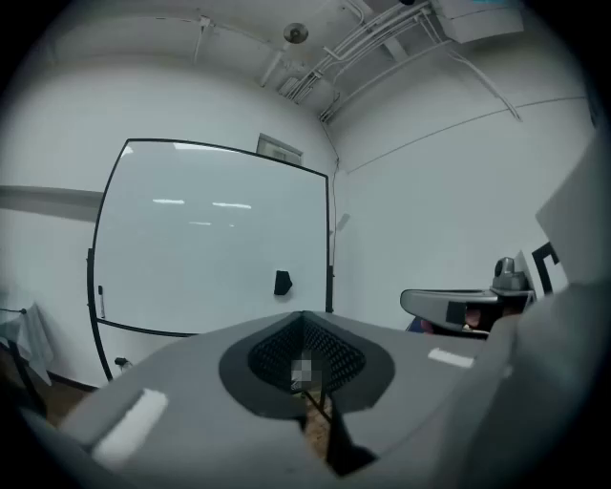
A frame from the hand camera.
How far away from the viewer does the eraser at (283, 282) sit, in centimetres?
63.3 centimetres
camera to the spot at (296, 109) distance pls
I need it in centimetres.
138.2 centimetres
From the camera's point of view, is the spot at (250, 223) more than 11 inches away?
yes
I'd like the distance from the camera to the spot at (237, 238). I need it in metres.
0.590 metres
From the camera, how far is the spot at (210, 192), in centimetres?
55.1 centimetres
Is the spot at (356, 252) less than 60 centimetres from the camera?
no
